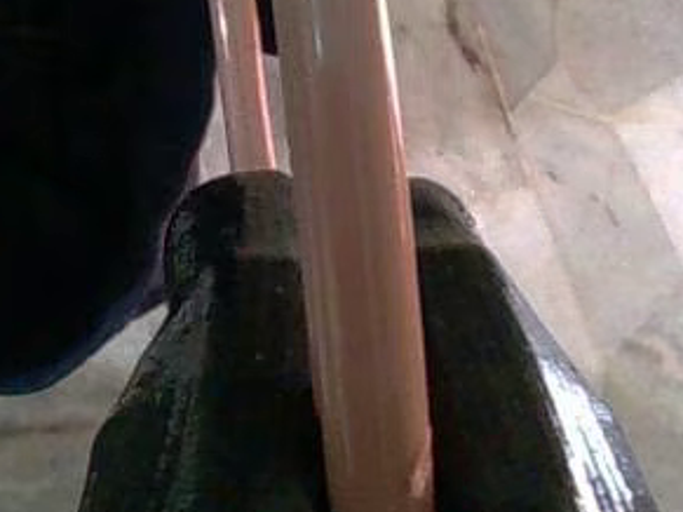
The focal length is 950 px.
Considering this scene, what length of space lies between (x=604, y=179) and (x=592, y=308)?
138mm

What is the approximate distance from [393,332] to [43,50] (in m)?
0.160

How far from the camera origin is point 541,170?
930mm

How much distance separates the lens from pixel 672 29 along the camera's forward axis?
105.1 centimetres

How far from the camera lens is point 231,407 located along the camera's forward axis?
62mm

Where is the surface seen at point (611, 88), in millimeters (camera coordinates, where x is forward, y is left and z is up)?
(993, -280, 175)

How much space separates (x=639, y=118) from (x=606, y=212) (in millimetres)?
124

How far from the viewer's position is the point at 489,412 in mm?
62

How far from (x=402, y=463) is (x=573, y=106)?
3.125 ft

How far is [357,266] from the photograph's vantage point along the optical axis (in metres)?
0.057

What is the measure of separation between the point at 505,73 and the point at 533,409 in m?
0.928

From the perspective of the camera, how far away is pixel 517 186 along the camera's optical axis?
915 mm

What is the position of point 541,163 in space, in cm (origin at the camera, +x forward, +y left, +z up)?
(93.2, -19.4, 9.1)

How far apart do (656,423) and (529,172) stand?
0.256 meters

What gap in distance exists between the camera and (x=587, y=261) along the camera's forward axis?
35.83 inches

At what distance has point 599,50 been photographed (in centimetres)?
100.6

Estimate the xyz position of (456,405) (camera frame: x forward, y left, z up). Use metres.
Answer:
(0.063, -0.007, -0.010)

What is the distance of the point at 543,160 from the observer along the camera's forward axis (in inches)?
36.77
